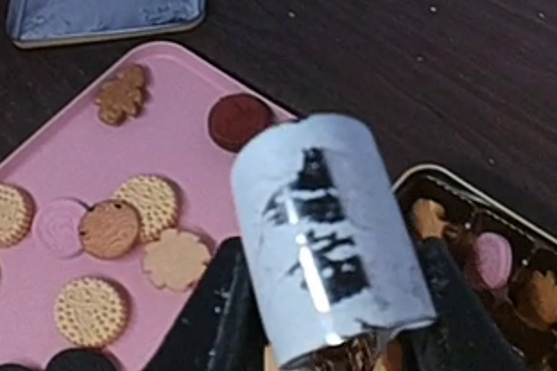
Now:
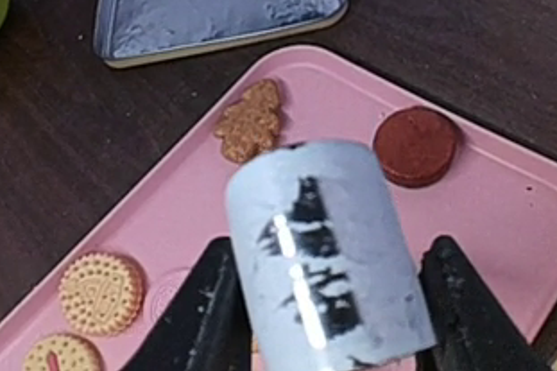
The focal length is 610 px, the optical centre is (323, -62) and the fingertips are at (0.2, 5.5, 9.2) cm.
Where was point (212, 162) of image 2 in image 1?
[90, 122]
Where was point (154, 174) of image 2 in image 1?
[46, 129]
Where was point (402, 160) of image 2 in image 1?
[227, 130]
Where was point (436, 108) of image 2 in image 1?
[258, 96]
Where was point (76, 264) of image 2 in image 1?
out of view
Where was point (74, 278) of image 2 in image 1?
out of view
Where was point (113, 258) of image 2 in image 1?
[11, 188]
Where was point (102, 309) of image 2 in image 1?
[1, 225]
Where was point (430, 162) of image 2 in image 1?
[247, 133]
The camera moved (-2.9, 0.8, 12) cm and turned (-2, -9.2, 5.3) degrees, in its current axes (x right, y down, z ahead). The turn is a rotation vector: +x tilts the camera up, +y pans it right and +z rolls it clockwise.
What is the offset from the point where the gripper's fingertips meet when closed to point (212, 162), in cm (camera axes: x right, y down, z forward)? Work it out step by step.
Same point in image 1: (90, 122)
Lens distortion: too large to triangulate
Estimated depth ≈ 33.3 cm
Right of the camera ≈ -6.5 cm
Down from the camera ≈ 13.0 cm
Offset = (right, down, depth) − fingertips = (-6.5, 13.0, 33.3) − (0.2, 5.5, 9.2) = (-6.7, 7.5, 24.1) cm
Would closing now pinch that exact spot? no
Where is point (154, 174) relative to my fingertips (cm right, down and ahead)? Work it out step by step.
Same point in image 1: (46, 129)
Lens distortion: too large to triangulate
Estimated depth ≈ 32.3 cm
Right of the camera ≈ -9.7 cm
Down from the camera ≈ 13.6 cm
Offset = (right, down, depth) − fingertips = (-9.7, 13.6, 32.3) − (0.2, 5.5, 9.2) = (-9.9, 8.1, 23.1) cm
Would closing now pinch that exact spot? no
